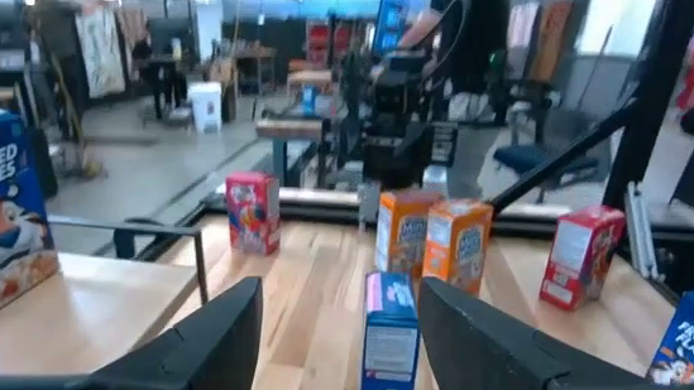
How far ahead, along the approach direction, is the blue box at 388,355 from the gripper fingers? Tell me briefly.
16.6 cm along the approach axis.
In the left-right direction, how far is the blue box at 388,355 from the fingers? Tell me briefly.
Should be 5.1 cm right.
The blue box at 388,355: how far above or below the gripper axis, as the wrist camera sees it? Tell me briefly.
Just 14.7 cm down.
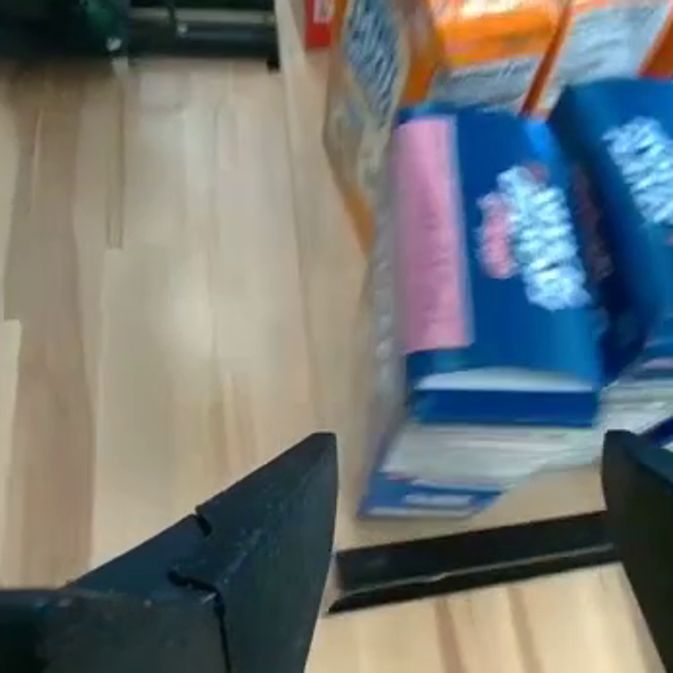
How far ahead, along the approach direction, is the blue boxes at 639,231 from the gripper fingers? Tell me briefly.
4.0 cm along the approach axis.
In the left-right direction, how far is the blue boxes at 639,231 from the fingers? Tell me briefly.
Should be 3.7 cm right.
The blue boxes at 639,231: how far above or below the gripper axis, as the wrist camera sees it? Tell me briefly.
Just 3.2 cm up.
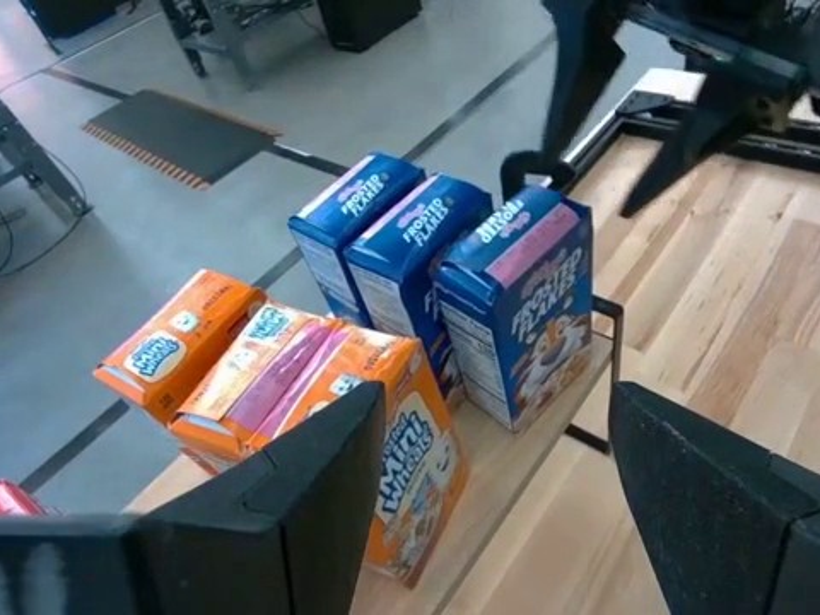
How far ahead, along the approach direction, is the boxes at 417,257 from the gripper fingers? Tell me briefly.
15.6 cm along the approach axis.
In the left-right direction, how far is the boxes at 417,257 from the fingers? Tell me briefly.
Should be 2.8 cm left.
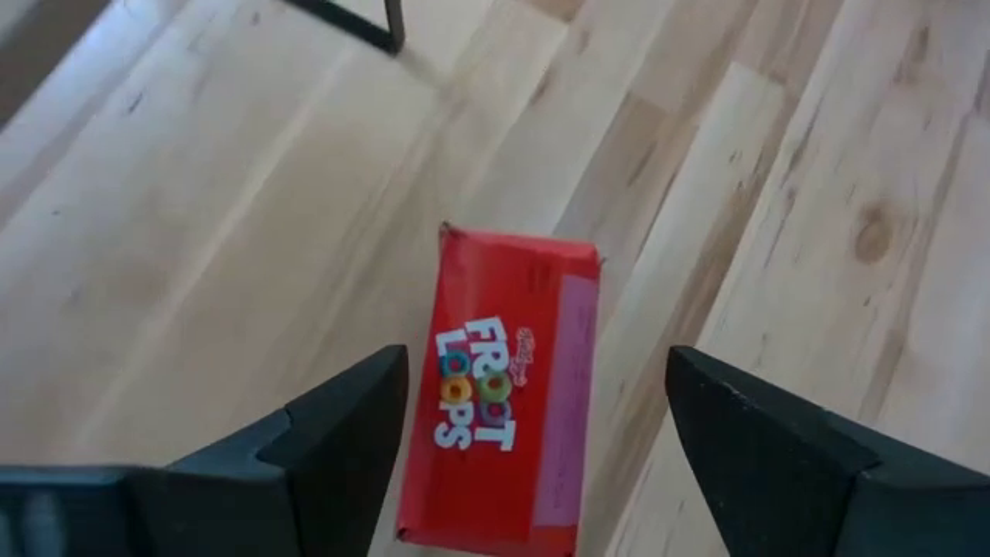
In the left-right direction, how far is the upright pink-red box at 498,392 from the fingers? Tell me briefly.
Should be 1.0 cm left.
